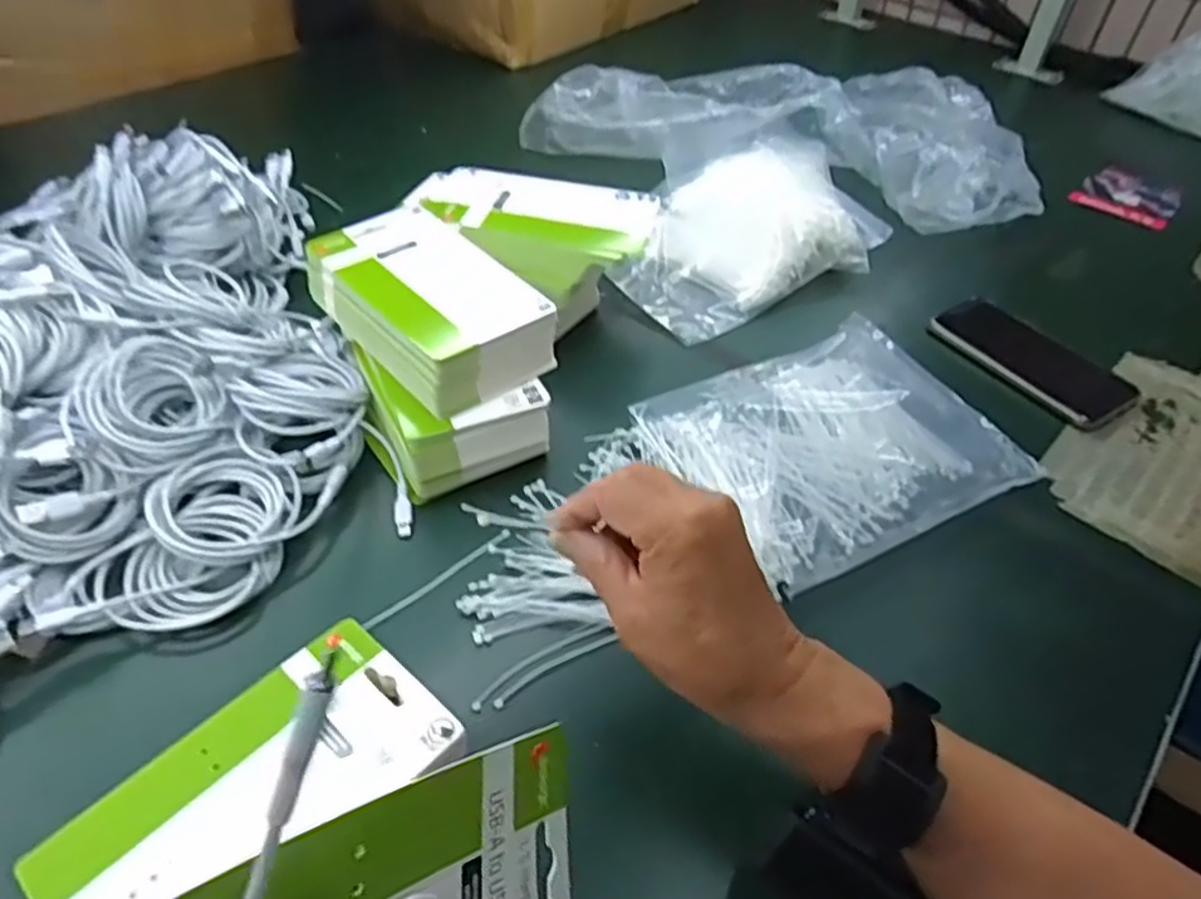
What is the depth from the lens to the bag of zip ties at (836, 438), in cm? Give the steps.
Edge pixels: (631, 407), (1042, 474)
Real size parallel to the image plane ≈ 31.1 cm
Apparent size = sqrt((1042 - 631)^2 + (474 - 407)^2) = 416 px
Focal length ≈ 780 px
Distance = focal length * real size / apparent size = 780 * 31.1 / 416 = 58.3 cm
